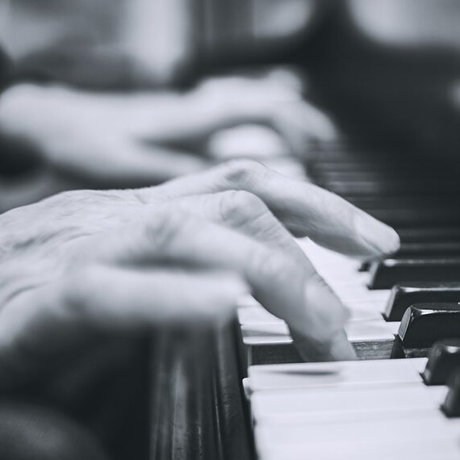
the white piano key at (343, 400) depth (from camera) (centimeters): 35.3
